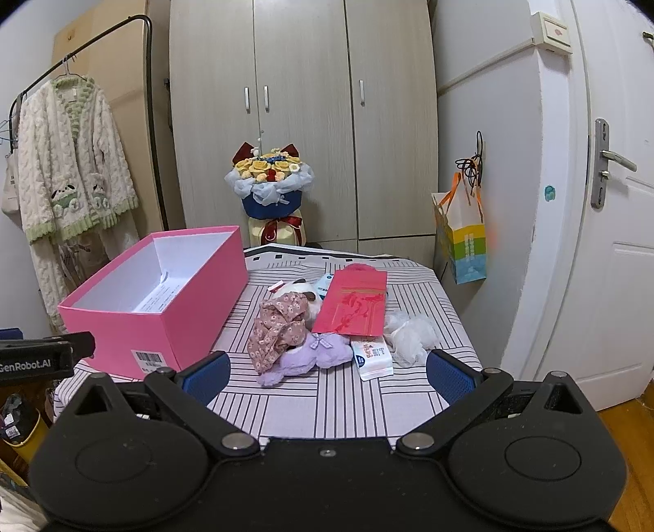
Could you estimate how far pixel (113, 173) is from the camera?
I'd estimate 0.984 meters.

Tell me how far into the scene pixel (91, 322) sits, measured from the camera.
I'd say 0.297 meters.

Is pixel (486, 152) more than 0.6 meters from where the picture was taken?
yes

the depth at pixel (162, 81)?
Looks like 1.048 meters.

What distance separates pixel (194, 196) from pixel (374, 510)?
The distance is about 1.265 meters.

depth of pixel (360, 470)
It's 0.050 meters away.

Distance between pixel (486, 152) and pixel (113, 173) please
Just about 1.394 meters.

